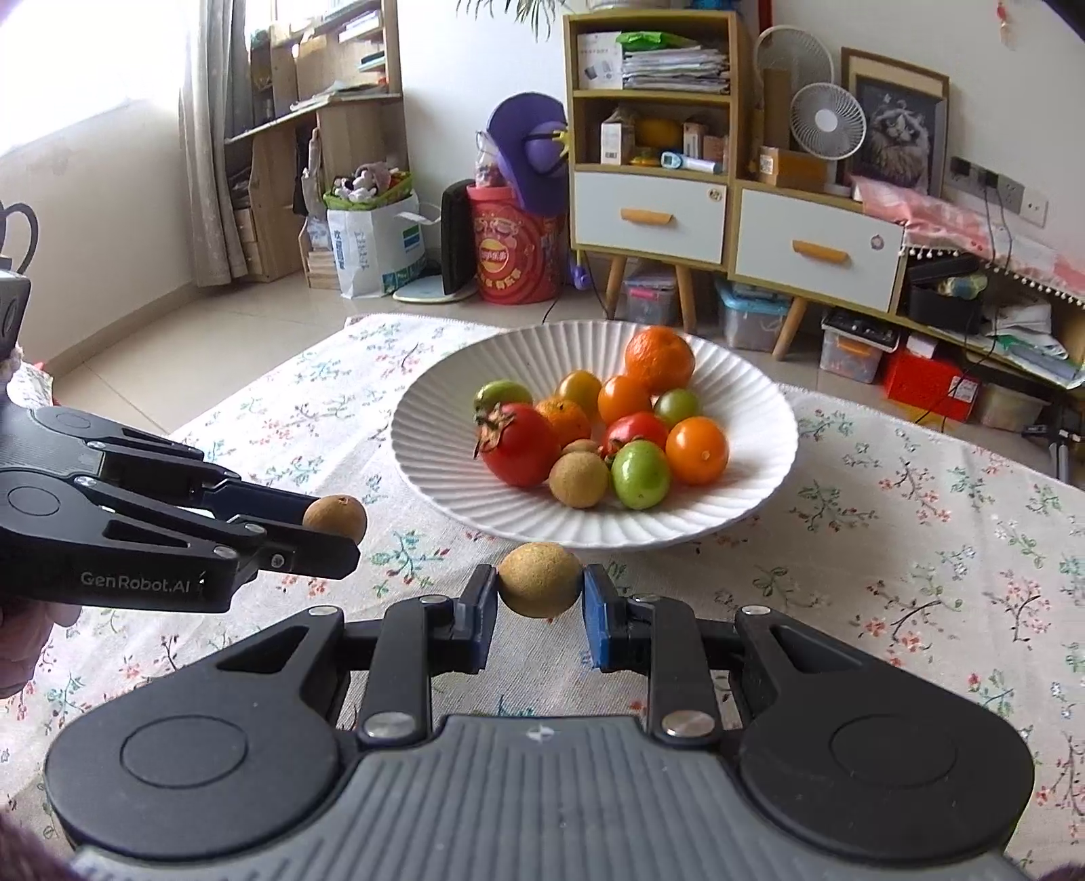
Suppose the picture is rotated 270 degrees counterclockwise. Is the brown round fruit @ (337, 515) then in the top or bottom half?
top

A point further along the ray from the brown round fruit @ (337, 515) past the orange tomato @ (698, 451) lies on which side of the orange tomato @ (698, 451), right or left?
right

